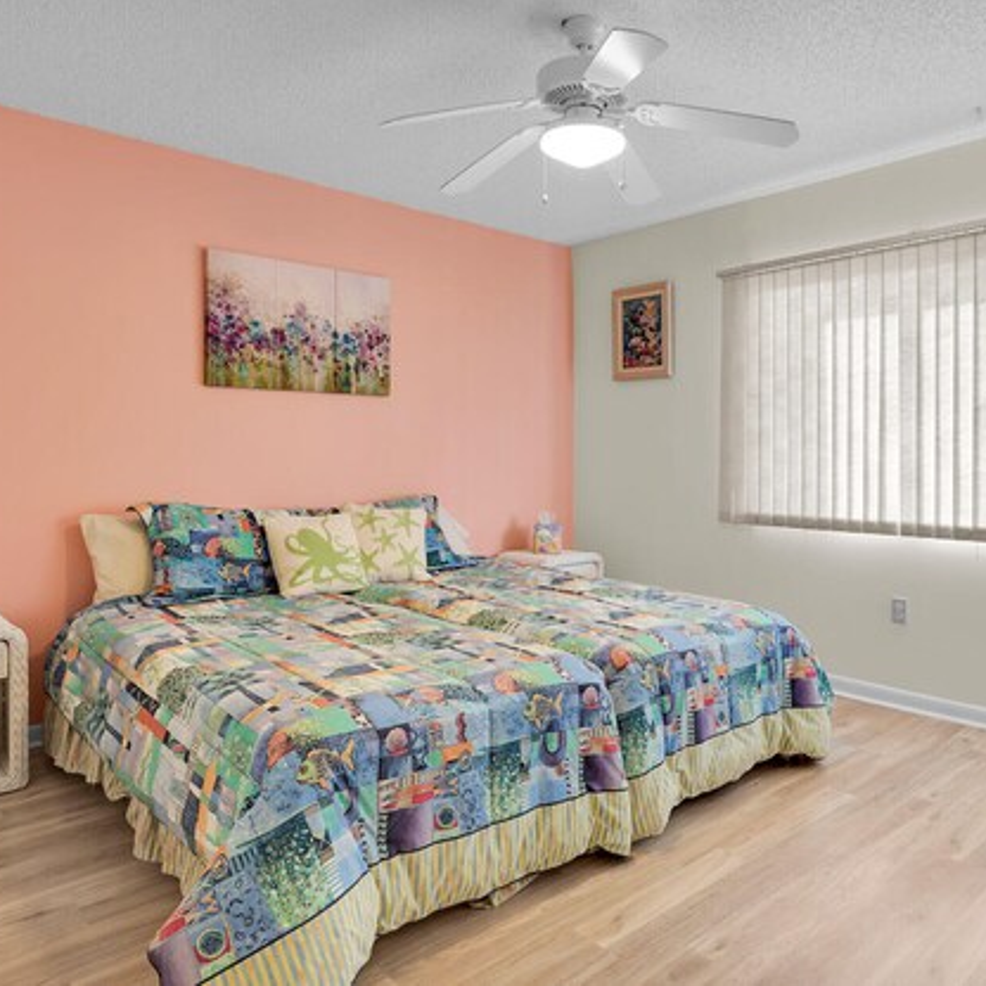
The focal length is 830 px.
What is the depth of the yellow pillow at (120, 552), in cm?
328.9
